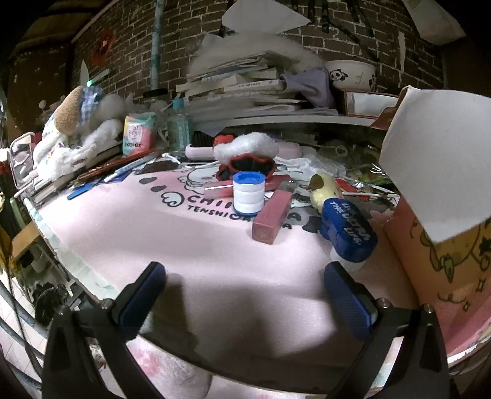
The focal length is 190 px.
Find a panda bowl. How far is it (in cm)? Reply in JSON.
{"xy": [351, 74], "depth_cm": 24.1}
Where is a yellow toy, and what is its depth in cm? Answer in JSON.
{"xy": [325, 188], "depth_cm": 16.9}
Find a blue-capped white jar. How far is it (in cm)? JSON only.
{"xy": [248, 191], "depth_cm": 16.1}
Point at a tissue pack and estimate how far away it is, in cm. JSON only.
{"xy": [138, 132], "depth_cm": 31.4}
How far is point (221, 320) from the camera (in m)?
0.092
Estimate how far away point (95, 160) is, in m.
0.285
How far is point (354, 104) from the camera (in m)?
0.246
